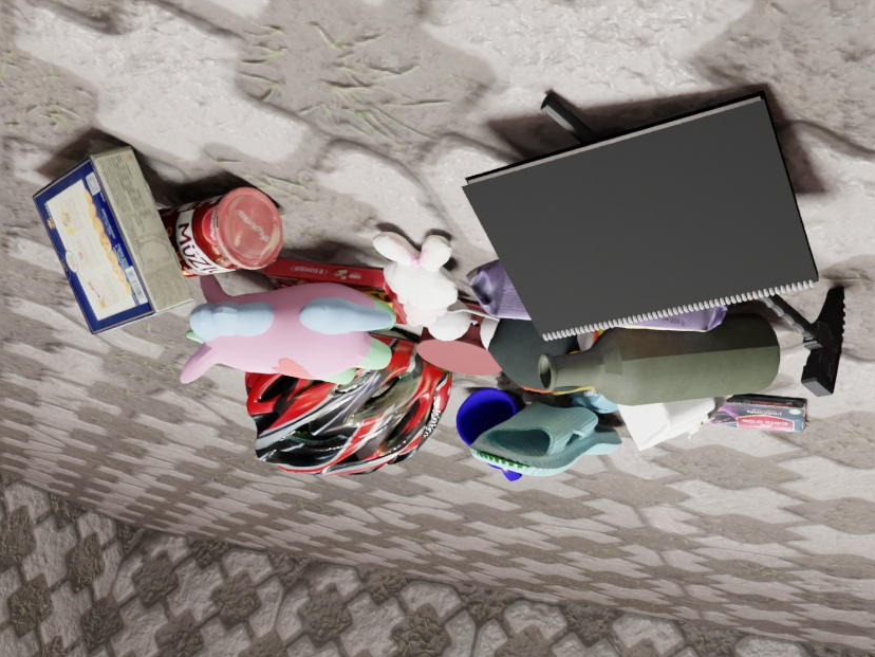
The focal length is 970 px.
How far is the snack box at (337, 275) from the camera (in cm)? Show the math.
Edge pixels: (261, 270), (404, 313)
Actual span: about 15.3 cm
Apparent span = sqrt((404 - 261)^2 + (313 - 270)^2) = 149 px
Distance from the camera = focal length * actual span / apparent span = 970 * 15.3 / 149 = 99.6 cm
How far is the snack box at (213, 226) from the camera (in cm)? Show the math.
Edge pixels: (174, 249), (281, 219)
Actual span: about 10.0 cm
Apparent span = sqrt((281 - 174)^2 + (249 - 219)^2) = 111 px
Distance from the camera = focal length * actual span / apparent span = 970 * 10.0 / 111 = 87.4 cm
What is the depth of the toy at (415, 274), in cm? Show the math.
Edge pixels: (427, 235), (427, 327)
Actual span: about 8.5 cm
Apparent span = 327 - 235 = 92 px
Distance from the camera = focal length * actual span / apparent span = 970 * 8.5 / 92 = 89.6 cm
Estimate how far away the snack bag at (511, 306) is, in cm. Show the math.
Edge pixels: (466, 278), (714, 328)
Actual span: about 20.5 cm
Apparent span = sqrt((714 - 466)^2 + (328 - 278)^2) = 253 px
Distance from the camera = focal length * actual span / apparent span = 970 * 20.5 / 253 = 78.6 cm
